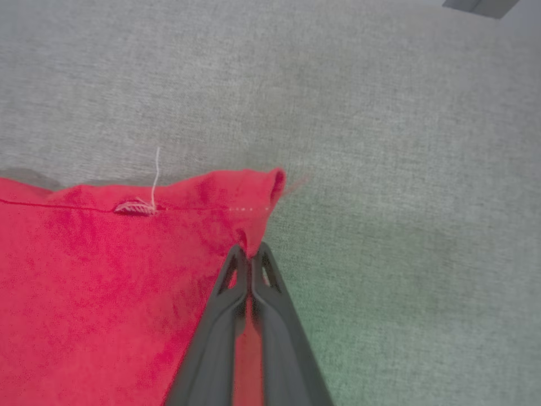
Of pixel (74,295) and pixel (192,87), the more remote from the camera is pixel (192,87).
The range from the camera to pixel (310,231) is 15.6 cm.
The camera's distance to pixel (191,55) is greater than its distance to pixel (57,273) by 5.1 cm.
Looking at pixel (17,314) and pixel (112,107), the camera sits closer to pixel (17,314).
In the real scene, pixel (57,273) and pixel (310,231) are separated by 13.1 cm, point to point.
